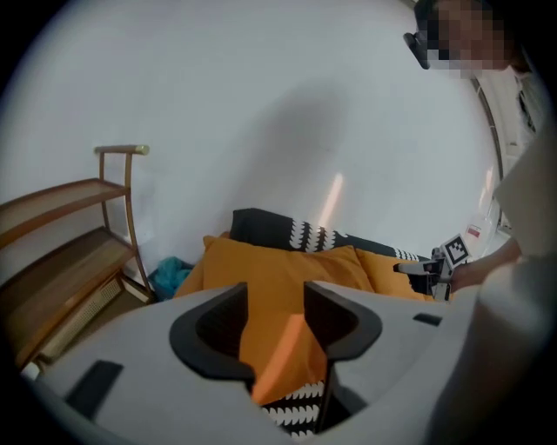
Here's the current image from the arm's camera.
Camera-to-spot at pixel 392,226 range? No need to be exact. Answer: 536 mm
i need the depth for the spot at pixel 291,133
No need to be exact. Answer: 405 mm
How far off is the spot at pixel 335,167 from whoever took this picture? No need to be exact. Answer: 447 mm
